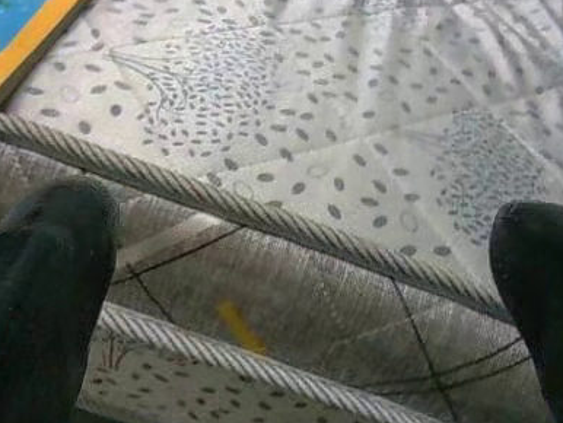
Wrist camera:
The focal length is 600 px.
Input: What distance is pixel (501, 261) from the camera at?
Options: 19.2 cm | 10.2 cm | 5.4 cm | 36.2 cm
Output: 10.2 cm
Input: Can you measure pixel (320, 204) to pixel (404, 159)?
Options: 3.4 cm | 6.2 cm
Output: 6.2 cm
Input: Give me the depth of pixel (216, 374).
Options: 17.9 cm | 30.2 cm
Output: 30.2 cm
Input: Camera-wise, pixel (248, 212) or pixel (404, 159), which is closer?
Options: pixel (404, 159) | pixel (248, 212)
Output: pixel (248, 212)
